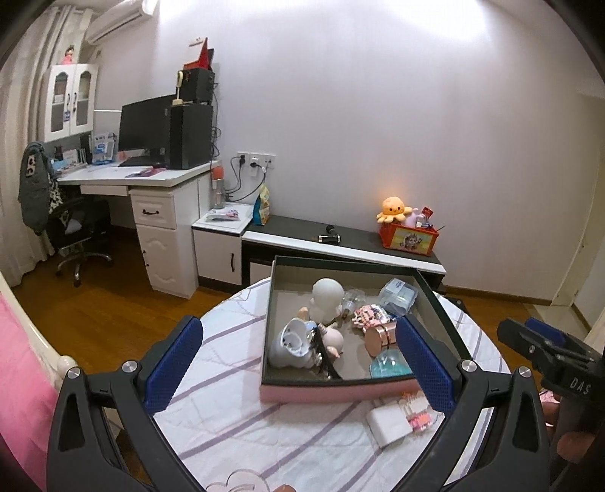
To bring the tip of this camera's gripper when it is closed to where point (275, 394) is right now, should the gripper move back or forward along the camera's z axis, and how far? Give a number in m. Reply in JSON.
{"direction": "forward", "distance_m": 0.085}

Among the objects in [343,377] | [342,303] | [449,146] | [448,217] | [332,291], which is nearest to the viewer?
[343,377]

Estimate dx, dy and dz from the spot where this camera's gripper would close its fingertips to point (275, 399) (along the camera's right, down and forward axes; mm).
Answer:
(-24, 136, 93)

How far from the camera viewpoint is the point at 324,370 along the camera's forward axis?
0.271m

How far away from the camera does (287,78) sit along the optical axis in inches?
43.74

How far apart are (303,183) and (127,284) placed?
1376mm

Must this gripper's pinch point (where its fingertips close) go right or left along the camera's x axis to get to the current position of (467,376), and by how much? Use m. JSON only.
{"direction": "right", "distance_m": 0.060}

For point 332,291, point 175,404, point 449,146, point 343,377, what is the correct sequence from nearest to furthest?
point 175,404
point 343,377
point 332,291
point 449,146

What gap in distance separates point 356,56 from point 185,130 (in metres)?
1.066

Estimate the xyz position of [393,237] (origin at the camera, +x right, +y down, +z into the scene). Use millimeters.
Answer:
(563, -67, 1268)

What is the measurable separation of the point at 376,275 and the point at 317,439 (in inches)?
12.21

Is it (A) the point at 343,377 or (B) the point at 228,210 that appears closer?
(A) the point at 343,377

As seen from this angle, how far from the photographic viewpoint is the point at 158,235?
3.561 ft

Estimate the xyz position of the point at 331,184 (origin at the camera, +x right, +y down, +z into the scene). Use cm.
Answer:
(21.5, -40.2, 139.3)

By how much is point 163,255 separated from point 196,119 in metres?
0.777

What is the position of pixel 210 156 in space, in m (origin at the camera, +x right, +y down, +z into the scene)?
(-0.538, -0.583, 1.317)

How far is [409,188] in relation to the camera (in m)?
1.329

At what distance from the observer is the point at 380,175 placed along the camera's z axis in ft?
4.339

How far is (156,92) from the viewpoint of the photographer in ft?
3.873

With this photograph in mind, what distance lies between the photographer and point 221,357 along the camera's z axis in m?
0.273

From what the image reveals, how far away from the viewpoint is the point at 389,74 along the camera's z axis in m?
1.012

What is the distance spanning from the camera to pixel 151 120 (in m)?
1.136

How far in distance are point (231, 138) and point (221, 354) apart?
4.529 ft

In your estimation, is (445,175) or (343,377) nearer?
(343,377)

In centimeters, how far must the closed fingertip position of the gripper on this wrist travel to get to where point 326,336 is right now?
17.2

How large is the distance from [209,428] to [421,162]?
61.35 inches

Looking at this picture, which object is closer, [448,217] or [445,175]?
[445,175]
